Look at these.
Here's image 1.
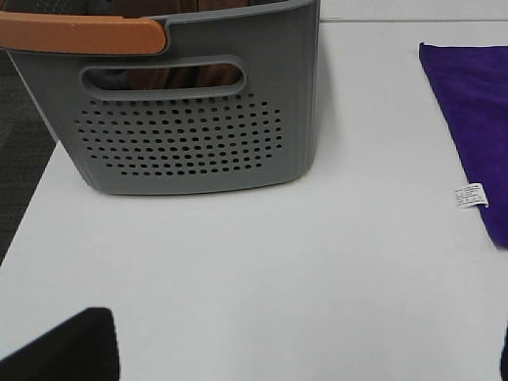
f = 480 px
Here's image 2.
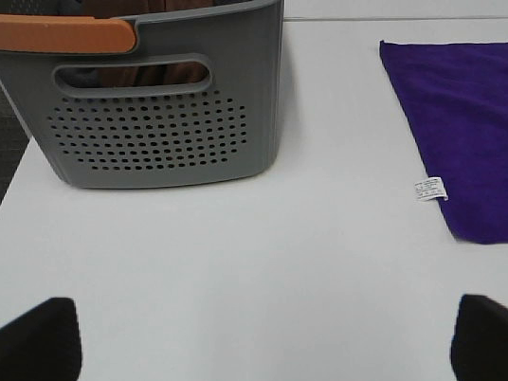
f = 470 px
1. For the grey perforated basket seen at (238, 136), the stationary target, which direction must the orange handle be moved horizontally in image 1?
right
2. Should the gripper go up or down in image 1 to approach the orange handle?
up
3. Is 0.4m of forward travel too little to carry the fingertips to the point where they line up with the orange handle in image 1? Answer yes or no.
no
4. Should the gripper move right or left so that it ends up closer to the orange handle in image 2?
left
